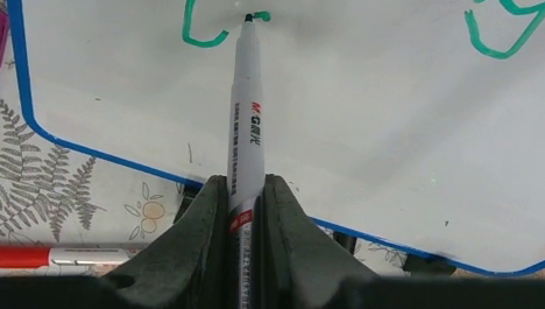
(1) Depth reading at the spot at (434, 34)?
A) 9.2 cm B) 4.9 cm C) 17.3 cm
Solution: C
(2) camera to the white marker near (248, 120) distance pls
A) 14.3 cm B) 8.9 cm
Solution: A
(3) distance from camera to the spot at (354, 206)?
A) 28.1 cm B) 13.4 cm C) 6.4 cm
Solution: A
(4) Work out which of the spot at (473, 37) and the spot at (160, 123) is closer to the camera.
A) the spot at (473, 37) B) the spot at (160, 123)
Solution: A
